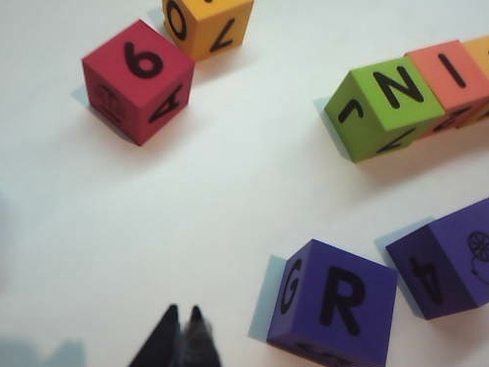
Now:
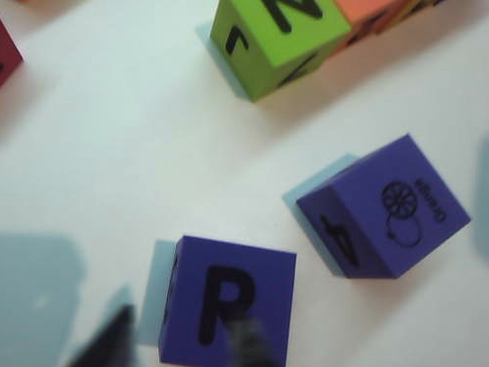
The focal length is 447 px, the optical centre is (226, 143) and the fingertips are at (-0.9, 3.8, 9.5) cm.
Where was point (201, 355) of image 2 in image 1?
[320, 333]
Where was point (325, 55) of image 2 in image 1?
[416, 136]
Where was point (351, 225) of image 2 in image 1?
[441, 260]
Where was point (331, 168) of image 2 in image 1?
[417, 223]
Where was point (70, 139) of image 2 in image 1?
[214, 165]
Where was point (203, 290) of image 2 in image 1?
[325, 284]
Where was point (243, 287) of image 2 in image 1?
[355, 288]
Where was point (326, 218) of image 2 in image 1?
[415, 258]
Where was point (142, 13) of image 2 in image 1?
[275, 85]
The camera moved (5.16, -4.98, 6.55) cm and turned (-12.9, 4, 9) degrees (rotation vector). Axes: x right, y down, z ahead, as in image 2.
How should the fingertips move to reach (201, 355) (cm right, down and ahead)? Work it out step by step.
In image 1: (320, 333)
Lens distortion: small
Without the rotation = (320, 333) rotated by (12.9, -4, -9) degrees = (302, 208)
Shift in y = 208 − 355 = -147 px
Pixels from centre = 208 − 143 = 65 px
Depth = (focal length × move down − pixels from centre × move ahead) ÷ shift = (447 × (-4.98) − 65 × 6.55) ÷ (-147) = (-2226.06 − 425.75) ÷ (-147) = -2651.81 ÷ (-147) = 18.0 cm
Right of the camera = (x − centre x) × depth ÷ focal length = (201 − 226) × 18.0 ÷ 447 = -1.0 cm
Down from the camera = (y − centre y) × depth ÷ focal length = (355 − 143) × 18.0 ÷ 447 = 8.5 cm
From the fingertips = (right, down, depth) − fingertips = (-1.0, 8.5, 18.0) − (-0.9, 3.8, 9.5) = (-0.1, 4.7, 8.5) cm
Would the fingertips close on that exact spot? no
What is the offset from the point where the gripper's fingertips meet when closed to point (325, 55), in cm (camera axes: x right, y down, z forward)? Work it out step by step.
In image 1: (416, 136)
Lens distortion: small
Without the rotation = (416, 136) rotated by (12.9, -4, -9) degrees = (375, 7)
Shift in x = 375 − 325 = 50 px
Pixels from centre = 375 − 226 = 149 px
Depth = (focal length × move right − pixels from centre × move ahead) ÷ shift = (447 × 5.16 − 149 × 6.55) ÷ 50 = (2306.52 − 975.95) ÷ 50 = 1330.57 ÷ 50 = 26.6 cm
Right of the camera = (x − centre x) × depth ÷ focal length = (325 − 226) × 26.6 ÷ 447 = 5.9 cm
Down from the camera = (y − centre y) × depth ÷ focal length = (55 − 143) × 26.6 ÷ 447 = -5.2 cm
From the fingertips = (right, down, depth) − fingertips = (5.9, -5.2, 26.6) − (-0.9, 3.8, 9.5) = (6.8, -9.0, 17.1) cm
Would the fingertips close on that exact spot? no
